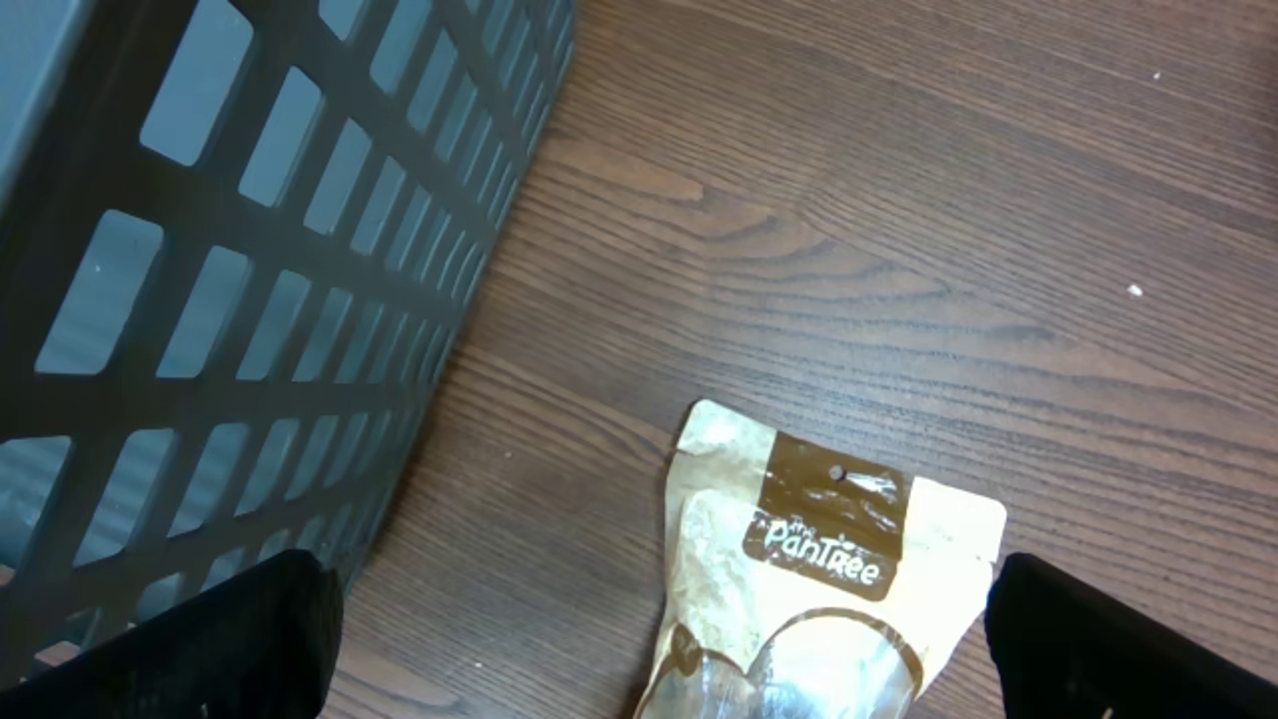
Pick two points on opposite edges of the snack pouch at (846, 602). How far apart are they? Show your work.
Physical span: about 14.5 cm
Opposite edges: (666, 558), (964, 632)
Span in the image = sqrt((964 - 666)^2 + (632 - 558)^2) = 307 px
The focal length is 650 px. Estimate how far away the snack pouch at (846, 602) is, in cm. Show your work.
Depth = focal length * physical span / span in the image = 650 * 14.5 / 307 = 30.7 cm
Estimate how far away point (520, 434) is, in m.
0.33
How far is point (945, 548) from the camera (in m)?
0.30
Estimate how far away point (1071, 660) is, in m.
0.07
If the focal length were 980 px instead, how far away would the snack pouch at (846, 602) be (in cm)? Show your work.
Depth = focal length * physical span / span in the image = 980 * 14.5 / 307 = 46.3 cm
